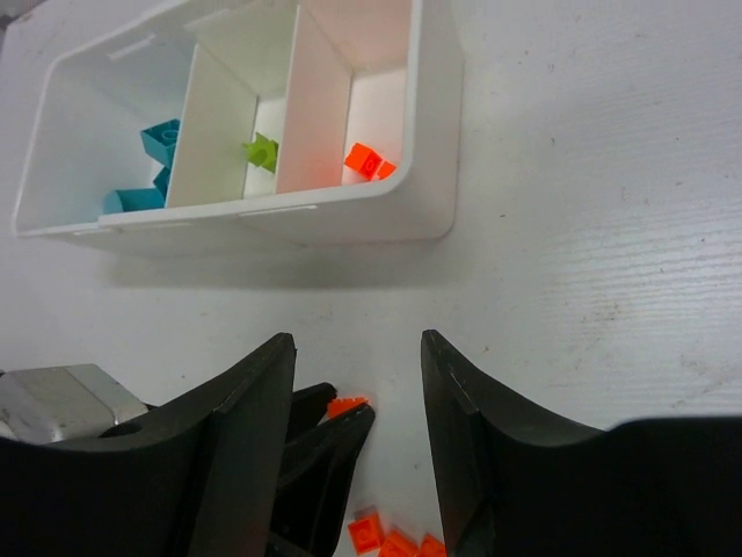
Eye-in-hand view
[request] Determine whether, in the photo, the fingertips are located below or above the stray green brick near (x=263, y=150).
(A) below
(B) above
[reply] A
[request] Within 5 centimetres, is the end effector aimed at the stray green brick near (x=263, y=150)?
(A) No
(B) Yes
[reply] A
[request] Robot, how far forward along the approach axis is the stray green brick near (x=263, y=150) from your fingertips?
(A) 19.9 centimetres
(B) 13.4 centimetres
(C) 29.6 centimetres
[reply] A
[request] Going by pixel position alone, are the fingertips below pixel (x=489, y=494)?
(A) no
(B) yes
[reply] A
